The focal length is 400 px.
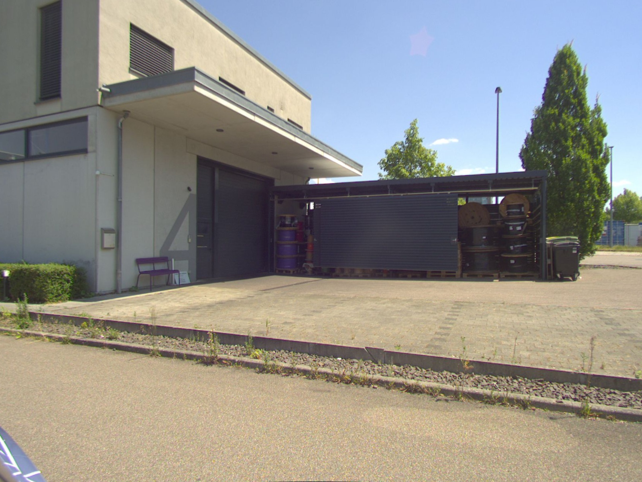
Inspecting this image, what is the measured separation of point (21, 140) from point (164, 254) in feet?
22.2

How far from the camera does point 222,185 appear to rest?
49.9ft

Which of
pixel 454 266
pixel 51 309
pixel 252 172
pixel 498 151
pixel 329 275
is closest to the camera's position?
pixel 51 309

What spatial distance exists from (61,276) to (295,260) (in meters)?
9.90

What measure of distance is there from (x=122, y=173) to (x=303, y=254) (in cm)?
941

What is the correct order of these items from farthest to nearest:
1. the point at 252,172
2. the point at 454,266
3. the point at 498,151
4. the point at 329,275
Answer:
1. the point at 498,151
2. the point at 329,275
3. the point at 252,172
4. the point at 454,266

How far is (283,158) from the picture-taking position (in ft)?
52.2

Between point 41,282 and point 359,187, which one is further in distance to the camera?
point 359,187

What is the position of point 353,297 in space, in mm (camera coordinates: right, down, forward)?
(800, 1347, 9875)

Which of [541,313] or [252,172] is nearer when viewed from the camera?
[541,313]

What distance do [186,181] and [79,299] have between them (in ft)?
15.9

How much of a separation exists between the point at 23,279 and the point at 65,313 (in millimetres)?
2443

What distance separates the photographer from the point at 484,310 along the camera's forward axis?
25.3 feet

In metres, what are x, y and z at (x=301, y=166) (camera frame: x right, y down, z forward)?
(-0.84, -3.16, 17.51)

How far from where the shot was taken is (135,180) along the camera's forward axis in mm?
11097

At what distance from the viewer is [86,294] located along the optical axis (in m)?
9.84

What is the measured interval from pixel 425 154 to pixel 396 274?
892cm

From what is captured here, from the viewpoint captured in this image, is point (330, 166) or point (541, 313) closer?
point (541, 313)

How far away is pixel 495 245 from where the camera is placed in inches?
571

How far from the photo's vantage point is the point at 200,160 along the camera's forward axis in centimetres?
1381

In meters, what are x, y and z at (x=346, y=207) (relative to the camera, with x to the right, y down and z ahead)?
(1.01, -1.30, 15.94)

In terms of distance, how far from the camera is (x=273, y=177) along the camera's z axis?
18008mm

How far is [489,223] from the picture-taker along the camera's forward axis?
16633 mm
